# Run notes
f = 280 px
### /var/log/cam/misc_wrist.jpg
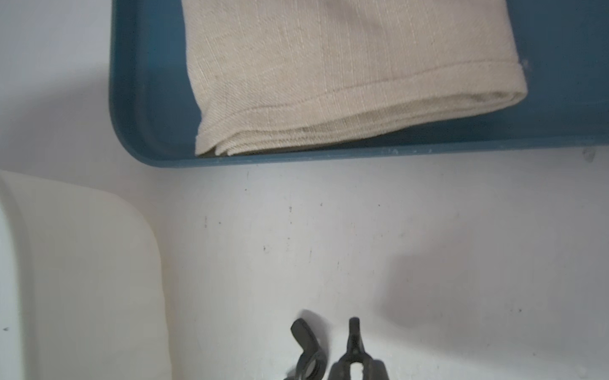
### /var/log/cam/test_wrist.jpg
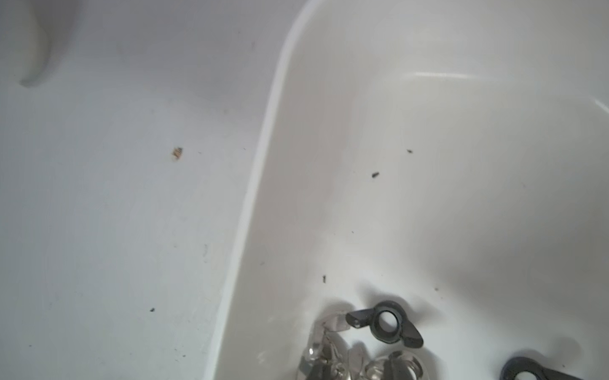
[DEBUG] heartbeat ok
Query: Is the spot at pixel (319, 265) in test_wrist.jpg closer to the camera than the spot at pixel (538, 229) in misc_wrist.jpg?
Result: nope
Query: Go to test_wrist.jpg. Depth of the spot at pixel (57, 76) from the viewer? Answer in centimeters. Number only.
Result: 27.0
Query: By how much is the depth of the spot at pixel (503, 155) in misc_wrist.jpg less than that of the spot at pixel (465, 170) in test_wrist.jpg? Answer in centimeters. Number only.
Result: 2.8
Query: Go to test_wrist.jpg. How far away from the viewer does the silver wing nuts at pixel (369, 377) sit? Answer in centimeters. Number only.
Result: 14.3
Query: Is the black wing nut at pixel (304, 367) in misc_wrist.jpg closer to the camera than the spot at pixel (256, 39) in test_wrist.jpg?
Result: yep
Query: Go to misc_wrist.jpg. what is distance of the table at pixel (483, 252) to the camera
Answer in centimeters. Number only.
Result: 10.8
